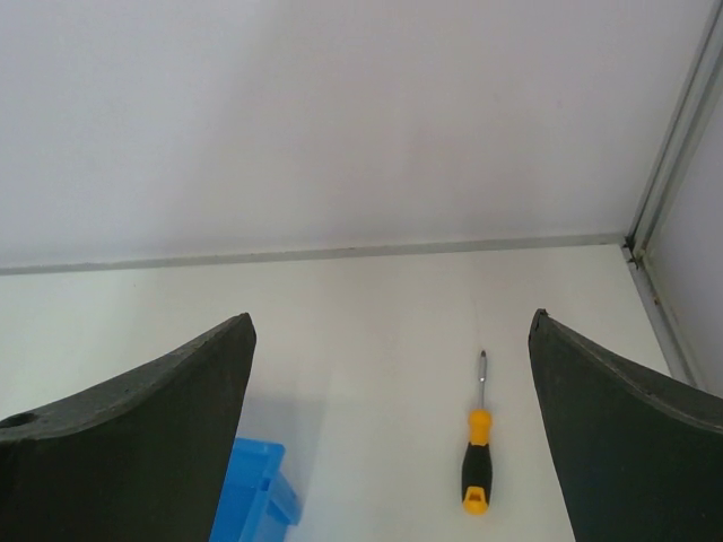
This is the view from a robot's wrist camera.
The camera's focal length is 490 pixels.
- the screwdriver at pixel <476, 453> depth (from camera) (inches): 19.6
- nearest pick (point <668, 86>, point <243, 462>): point <243, 462>
- est. distance the screwdriver at pixel <476, 453> to point <243, 462> (inches): 9.1
- depth reading for point <147, 148> (inches): 26.0
- distance from camera to point <444, 412> (inches): 22.2
